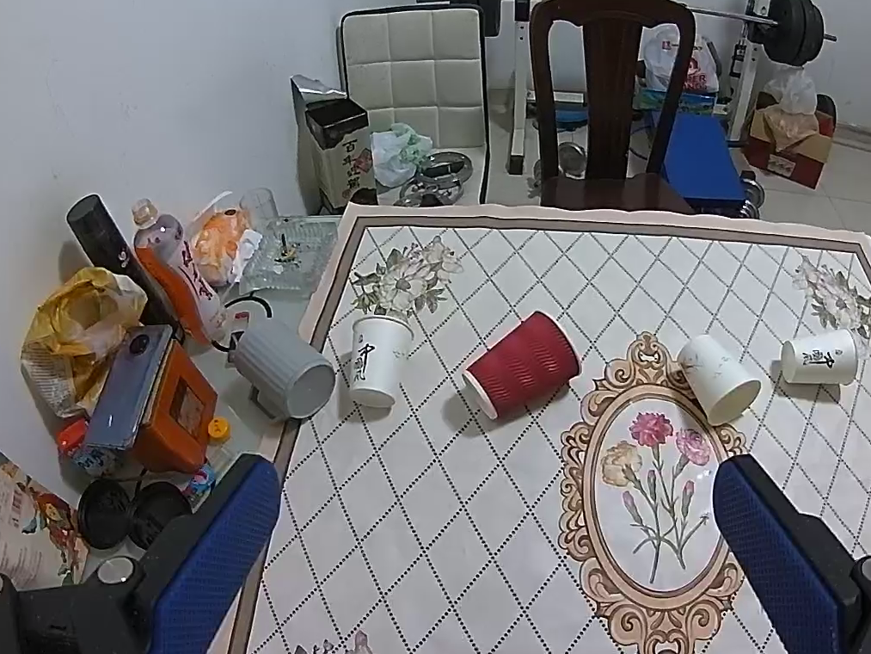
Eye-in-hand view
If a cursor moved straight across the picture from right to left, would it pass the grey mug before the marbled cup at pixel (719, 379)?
no
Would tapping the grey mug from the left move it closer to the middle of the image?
yes
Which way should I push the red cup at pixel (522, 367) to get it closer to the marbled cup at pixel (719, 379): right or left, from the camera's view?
right
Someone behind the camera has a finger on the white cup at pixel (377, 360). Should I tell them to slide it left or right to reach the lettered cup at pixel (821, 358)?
right
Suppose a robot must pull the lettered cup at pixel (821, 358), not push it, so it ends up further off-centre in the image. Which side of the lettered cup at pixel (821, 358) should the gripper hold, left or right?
right
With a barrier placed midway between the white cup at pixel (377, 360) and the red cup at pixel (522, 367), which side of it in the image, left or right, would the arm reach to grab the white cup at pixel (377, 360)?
left
